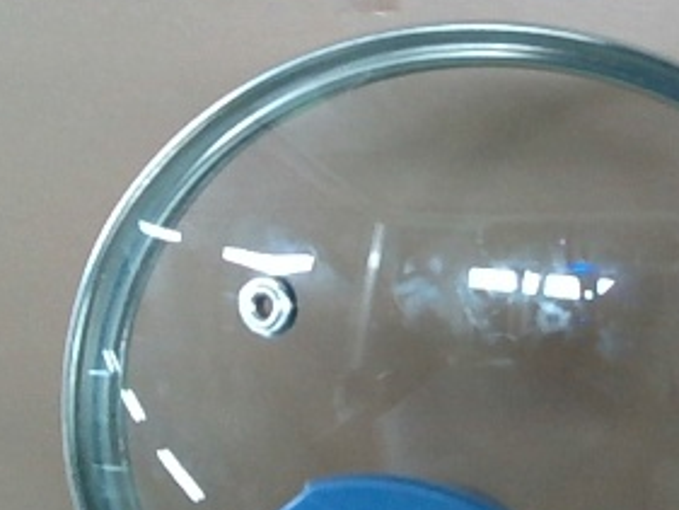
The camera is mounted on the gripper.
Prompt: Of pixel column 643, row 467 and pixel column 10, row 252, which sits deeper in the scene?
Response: pixel column 10, row 252

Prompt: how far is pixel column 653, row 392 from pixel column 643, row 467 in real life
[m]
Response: 0.025 meters

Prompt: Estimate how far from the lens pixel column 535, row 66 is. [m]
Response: 0.164 meters

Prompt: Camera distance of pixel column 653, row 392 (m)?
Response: 0.275 meters

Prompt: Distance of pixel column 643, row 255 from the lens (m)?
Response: 0.269 meters

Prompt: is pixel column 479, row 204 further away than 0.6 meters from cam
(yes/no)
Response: no

